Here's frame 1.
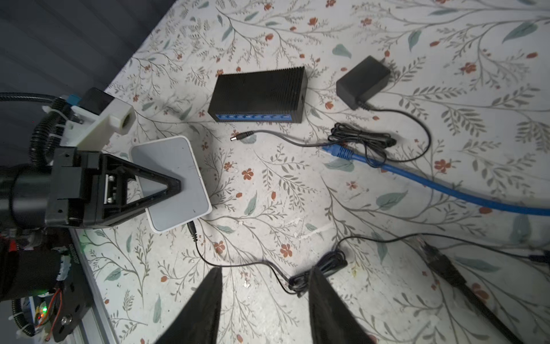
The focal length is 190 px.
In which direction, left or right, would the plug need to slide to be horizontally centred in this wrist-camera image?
left
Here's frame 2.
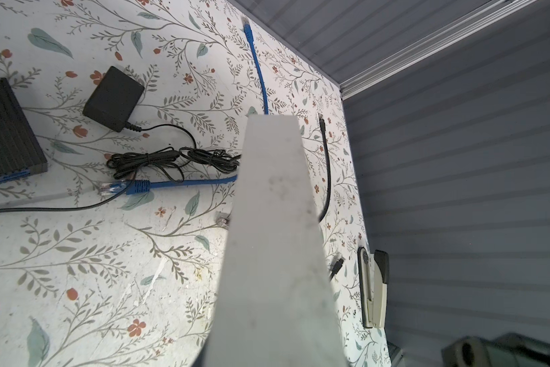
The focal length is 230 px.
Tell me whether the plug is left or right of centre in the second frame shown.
left
